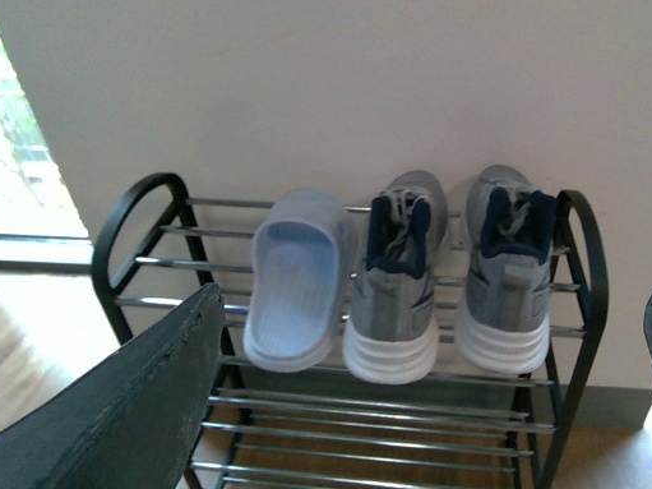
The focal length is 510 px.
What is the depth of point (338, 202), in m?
0.592
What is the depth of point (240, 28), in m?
0.562
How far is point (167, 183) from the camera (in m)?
0.608
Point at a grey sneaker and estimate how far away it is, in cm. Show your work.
Location: (502, 319)
Endpoints: (470, 266), (548, 273)
Size in pixels = √((548 - 470)² + (273 - 266)²) = 78 px
Physical size ≈ 6.7 cm
Distance from the camera = focal length × physical size / size in pixels = 510 × 6.7 / 78 = 43.8 cm
